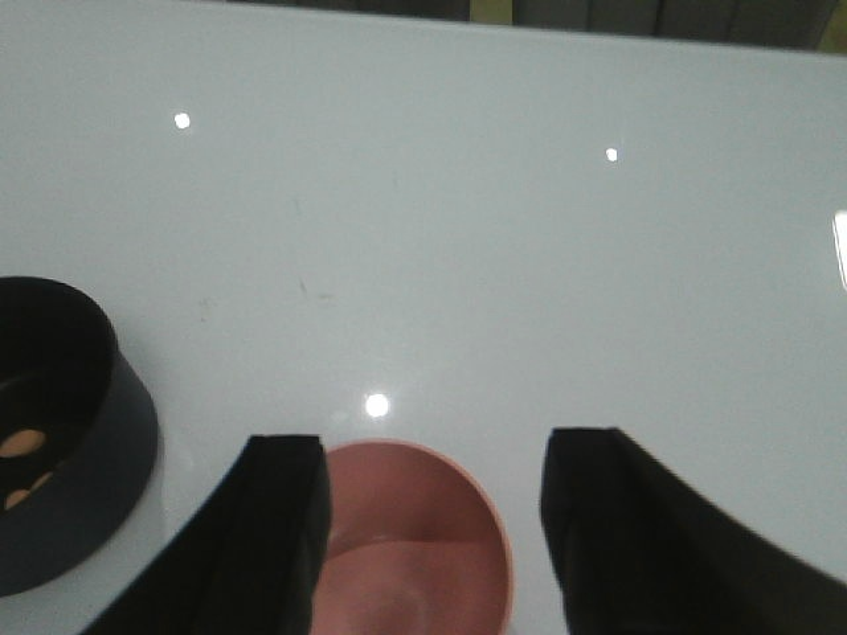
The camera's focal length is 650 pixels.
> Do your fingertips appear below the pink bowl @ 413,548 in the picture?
no
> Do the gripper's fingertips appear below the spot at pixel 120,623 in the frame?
no
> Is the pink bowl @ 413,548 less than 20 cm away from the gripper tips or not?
no
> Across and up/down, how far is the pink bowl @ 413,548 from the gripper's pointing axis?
0.8 cm to the left and 18.2 cm down
